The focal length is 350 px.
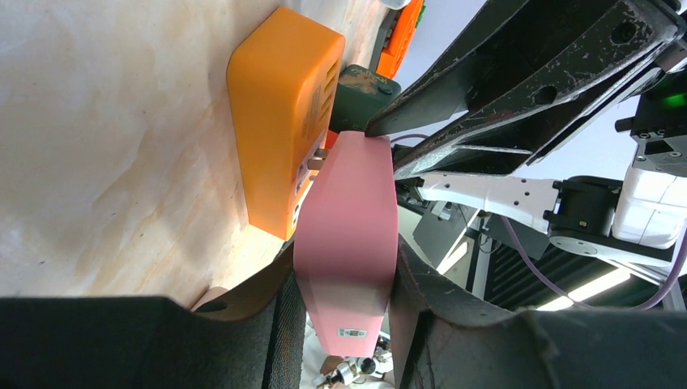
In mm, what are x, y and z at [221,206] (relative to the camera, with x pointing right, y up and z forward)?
(-71, -6, 193)

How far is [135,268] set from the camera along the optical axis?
0.447 ft

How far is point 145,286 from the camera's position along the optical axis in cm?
15.0

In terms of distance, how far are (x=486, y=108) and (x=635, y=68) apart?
5.8cm

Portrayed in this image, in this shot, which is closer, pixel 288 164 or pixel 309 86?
pixel 309 86

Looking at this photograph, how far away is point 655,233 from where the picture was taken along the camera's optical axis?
0.37m

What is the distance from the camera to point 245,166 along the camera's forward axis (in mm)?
189

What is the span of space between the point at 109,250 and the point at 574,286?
13.084 ft

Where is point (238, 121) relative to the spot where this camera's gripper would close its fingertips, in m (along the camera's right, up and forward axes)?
(-0.050, 0.052, 0.008)

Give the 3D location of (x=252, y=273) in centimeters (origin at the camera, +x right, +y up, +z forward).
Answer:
(-9.4, -7.7, 34.1)

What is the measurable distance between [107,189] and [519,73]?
0.19m

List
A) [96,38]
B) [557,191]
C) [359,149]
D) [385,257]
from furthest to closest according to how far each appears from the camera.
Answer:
[557,191]
[359,149]
[385,257]
[96,38]

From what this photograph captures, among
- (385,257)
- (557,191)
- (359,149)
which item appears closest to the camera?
(385,257)

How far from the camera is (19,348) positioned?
0.03m

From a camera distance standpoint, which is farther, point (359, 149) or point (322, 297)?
point (359, 149)

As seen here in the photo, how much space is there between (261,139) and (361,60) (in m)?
0.27

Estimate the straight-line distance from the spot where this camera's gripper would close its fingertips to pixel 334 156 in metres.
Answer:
0.04

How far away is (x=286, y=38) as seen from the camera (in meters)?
0.14

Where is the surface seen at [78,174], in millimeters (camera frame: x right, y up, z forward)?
(-71, 5, 90)

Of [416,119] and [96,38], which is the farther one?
[416,119]

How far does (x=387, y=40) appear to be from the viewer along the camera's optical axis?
43.4 centimetres

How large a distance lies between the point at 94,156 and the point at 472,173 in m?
0.18

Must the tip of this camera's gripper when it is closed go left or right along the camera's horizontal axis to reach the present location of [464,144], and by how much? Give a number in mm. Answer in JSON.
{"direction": "right", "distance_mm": 59}

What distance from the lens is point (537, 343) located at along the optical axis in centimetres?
3.6

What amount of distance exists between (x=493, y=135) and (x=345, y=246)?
0.393 ft

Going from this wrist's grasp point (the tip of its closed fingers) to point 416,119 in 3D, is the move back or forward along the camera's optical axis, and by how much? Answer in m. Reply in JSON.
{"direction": "forward", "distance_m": 0.049}

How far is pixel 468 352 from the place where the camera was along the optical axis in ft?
0.17
